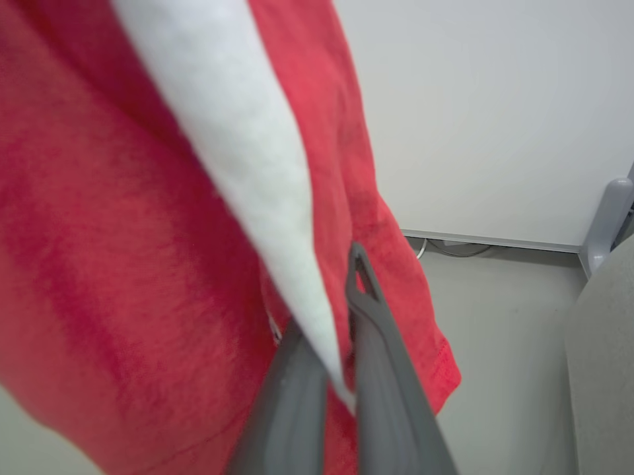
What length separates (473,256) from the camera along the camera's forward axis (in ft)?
2.438

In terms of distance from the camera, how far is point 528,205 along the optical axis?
1.957 feet

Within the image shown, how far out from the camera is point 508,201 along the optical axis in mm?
606

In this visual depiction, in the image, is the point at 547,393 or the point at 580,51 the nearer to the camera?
the point at 580,51

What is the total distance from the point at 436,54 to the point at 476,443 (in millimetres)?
606

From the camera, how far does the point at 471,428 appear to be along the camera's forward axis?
0.471m

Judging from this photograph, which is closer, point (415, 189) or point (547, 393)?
point (547, 393)

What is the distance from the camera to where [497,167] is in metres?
0.572

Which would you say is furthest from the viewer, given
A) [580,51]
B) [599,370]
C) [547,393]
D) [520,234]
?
[520,234]

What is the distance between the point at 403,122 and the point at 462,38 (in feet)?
0.531

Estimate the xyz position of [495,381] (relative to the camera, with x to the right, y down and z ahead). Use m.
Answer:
(0.300, 0.244, 0.515)

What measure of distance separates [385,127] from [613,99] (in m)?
0.364

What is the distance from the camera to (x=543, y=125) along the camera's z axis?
49.9cm

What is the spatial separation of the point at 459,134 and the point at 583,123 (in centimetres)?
19.4

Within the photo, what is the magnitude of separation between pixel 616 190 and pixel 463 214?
26.5 centimetres

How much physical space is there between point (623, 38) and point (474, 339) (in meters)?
0.524

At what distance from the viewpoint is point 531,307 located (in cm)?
60.9

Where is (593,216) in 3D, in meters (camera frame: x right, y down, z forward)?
(0.526, -0.040, 0.560)

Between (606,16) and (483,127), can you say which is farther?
(483,127)

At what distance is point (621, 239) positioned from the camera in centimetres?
55.7

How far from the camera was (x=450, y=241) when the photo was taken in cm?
76.0

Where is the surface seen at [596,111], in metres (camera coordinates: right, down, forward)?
(0.440, -0.199, 0.457)

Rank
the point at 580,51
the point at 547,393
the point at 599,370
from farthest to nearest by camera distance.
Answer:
the point at 547,393 → the point at 580,51 → the point at 599,370
